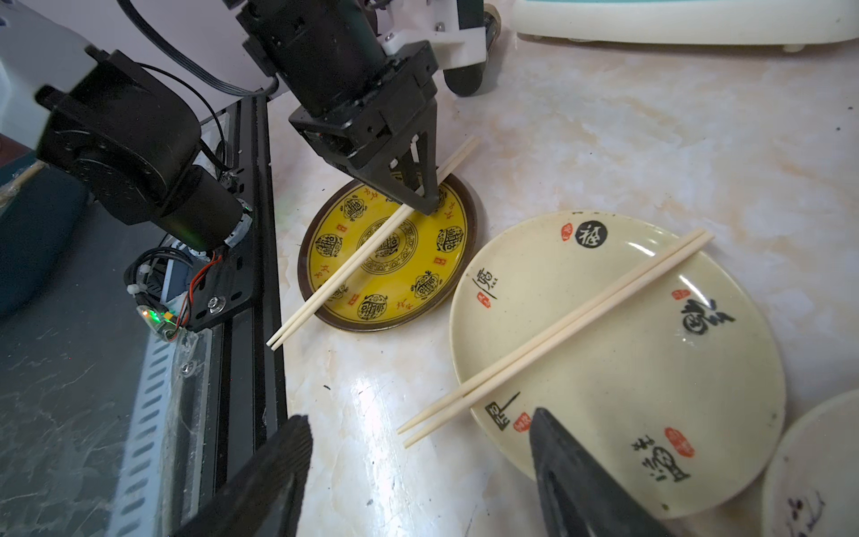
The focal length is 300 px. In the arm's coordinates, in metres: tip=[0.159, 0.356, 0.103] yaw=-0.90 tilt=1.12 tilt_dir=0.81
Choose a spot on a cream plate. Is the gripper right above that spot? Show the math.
Cream plate: at (663, 385)
Going straight down, the gripper lands at: (465, 460)
Gap right in the picture ≈ 0.106 m
Gap up in the picture ≈ 0.029 m
Picture right, in the arm's axes = (cos(yaw), sin(yaw)) = (cos(-0.90), sin(-0.90)) = (0.622, -0.783)
Picture up, in the arm's axes = (-sin(yaw), cos(yaw)) = (0.783, 0.622)
Move = gap right × picture right + gap up × picture up = 0.106 × (0.622, -0.783) + 0.029 × (0.783, 0.622) = (0.089, -0.065) m
Target = tip + move = (0.159, 0.356) + (0.089, -0.065) = (0.248, 0.291) m
Length of the move = √(0.089² + (-0.065)²) = 0.110 m
Lined up (within 0.02 m)? 0.110 ≥ 0.02, so no
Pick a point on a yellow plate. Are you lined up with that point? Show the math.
Yellow plate: at (410, 274)
Going straight down, the gripper lands at: (465, 460)
Gap right in the picture ≈ -0.032 m
Gap up in the picture ≈ 0.113 m
Picture right, in the arm's axes = (cos(yaw), sin(yaw)) = (cos(-0.90), sin(-0.90)) = (0.622, -0.783)
Picture up, in the arm's axes = (-sin(yaw), cos(yaw)) = (0.783, 0.622)
Move = gap right × picture right + gap up × picture up = -0.032 × (0.622, -0.783) + 0.113 × (0.783, 0.622) = (0.069, 0.095) m
Target = tip + move = (0.159, 0.356) + (0.069, 0.095) = (0.228, 0.451) m
Length of the move = √(0.069² + 0.095²) = 0.117 m
Lined up (within 0.02 m)? 0.117 ≥ 0.02, so no
